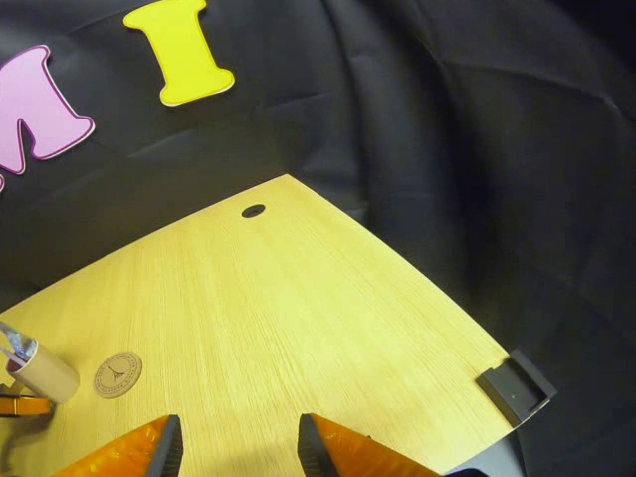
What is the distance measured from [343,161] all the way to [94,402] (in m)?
0.72

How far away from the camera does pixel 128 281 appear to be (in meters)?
0.54

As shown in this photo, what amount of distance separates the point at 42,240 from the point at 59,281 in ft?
0.51

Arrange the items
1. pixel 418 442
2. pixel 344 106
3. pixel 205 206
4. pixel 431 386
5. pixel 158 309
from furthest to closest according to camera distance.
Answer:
pixel 205 206
pixel 344 106
pixel 158 309
pixel 431 386
pixel 418 442

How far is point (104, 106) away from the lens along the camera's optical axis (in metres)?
0.49

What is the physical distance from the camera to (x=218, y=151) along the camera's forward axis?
67.3cm

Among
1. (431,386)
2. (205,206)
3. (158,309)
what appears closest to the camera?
(431,386)

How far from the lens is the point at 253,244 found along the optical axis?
0.54 meters

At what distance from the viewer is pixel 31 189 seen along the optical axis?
48.9 cm

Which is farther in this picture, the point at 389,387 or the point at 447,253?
the point at 447,253

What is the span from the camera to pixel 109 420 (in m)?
0.26

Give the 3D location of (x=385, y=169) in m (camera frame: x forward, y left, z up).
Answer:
(0.670, -0.151, 0.168)

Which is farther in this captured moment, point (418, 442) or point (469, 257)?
point (469, 257)

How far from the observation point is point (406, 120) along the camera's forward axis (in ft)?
1.92

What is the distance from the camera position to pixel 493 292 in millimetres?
589

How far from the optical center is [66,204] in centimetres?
55.8

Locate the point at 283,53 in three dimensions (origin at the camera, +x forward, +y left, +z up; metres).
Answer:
(0.582, 0.039, 0.455)

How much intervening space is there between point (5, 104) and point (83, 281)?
1.710ft

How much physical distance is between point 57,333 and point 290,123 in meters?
0.72

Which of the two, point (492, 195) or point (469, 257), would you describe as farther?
point (469, 257)

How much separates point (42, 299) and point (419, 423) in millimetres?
871

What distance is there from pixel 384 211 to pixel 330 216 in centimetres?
21.8

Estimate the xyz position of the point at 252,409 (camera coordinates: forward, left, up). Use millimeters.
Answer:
(265, 56, -188)
